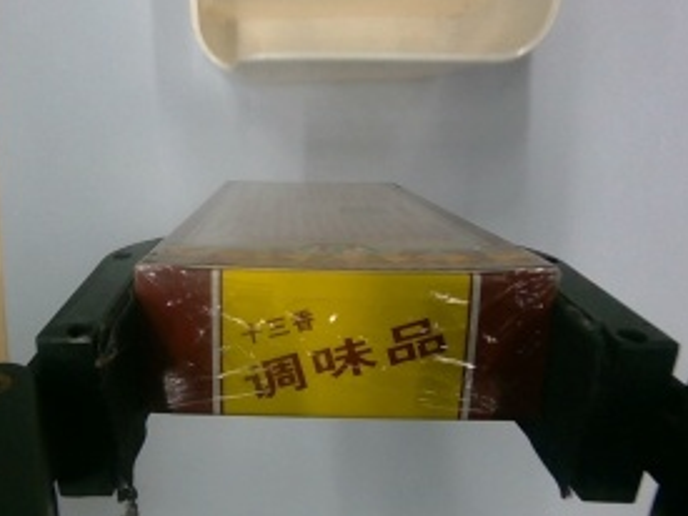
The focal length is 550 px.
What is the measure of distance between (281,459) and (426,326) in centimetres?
27.4

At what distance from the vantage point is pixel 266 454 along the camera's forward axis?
0.322m

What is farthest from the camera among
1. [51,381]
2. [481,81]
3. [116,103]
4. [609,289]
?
[609,289]

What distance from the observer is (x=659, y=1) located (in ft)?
1.058

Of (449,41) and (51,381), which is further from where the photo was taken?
(449,41)

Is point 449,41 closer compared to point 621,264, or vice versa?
point 449,41

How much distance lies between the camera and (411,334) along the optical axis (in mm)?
79

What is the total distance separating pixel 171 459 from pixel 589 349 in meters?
0.293

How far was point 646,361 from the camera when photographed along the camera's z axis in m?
0.073

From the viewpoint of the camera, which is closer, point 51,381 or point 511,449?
point 51,381

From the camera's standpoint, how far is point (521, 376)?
8.4 centimetres

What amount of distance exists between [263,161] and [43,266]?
0.136m

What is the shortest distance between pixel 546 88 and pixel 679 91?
0.251 feet

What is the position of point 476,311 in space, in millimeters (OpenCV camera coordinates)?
(18, 8, 80)

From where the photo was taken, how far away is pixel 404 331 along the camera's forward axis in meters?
0.079

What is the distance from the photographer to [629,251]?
0.341m

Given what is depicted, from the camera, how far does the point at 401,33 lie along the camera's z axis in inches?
11.65

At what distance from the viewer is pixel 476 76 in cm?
31.1

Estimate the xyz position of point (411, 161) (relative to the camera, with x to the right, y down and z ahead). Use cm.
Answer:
(3.7, -5.4, 31.2)

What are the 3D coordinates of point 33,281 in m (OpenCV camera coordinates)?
(-0.174, 0.013, 0.284)

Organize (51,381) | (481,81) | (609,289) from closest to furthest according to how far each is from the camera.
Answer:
(51,381) → (481,81) → (609,289)

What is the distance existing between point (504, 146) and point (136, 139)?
205 millimetres
